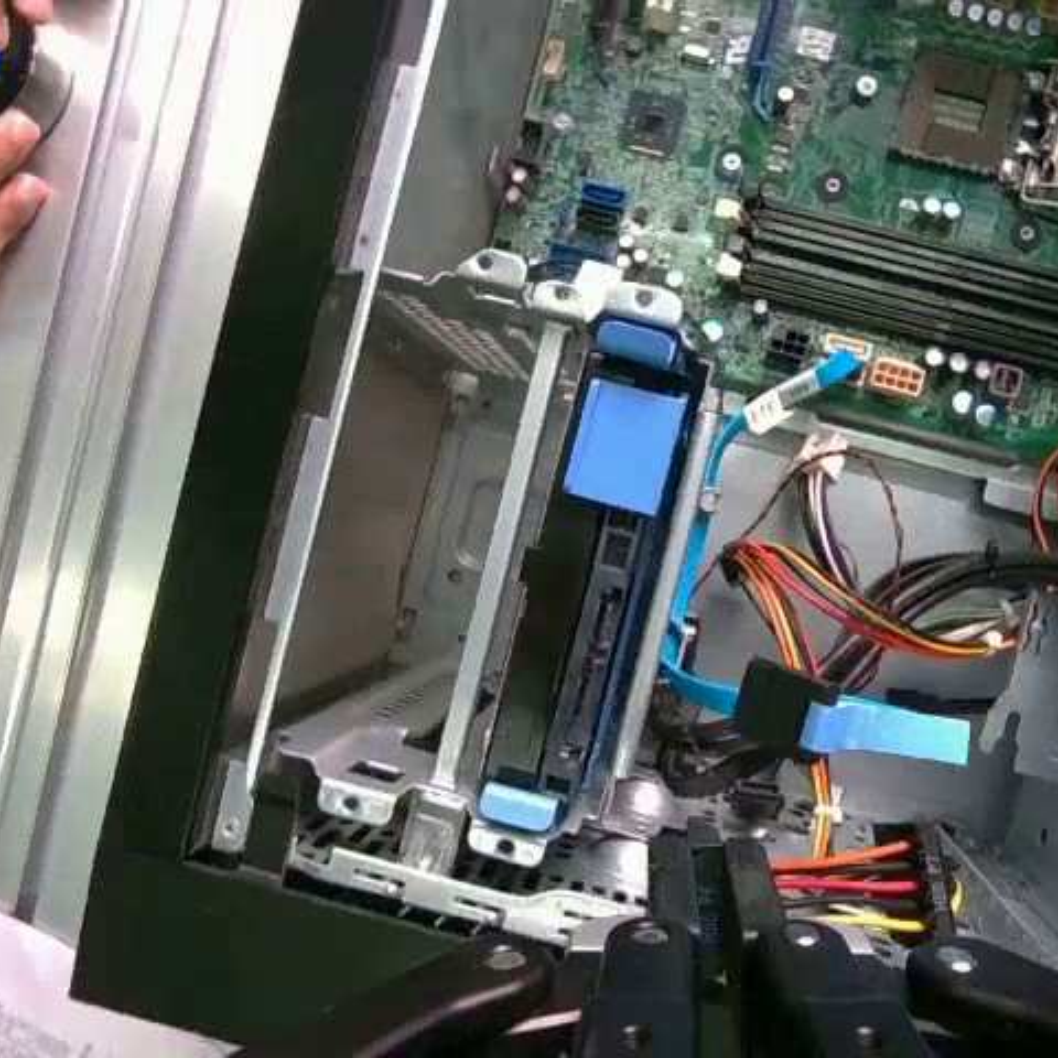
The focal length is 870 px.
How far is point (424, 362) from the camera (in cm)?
30.0
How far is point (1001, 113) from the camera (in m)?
0.32
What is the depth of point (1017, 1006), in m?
0.10
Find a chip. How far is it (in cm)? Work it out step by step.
Pixel: (957, 100)
Edges: (905, 99), (1010, 125)
Size in pixels = √((1010 - 905)² + (125 - 99)²) = 108 px
True size ≈ 4.0 cm
Distance from the camera = focal length × true size / size in pixels = 870 × 4.0 / 108 = 32.2 cm
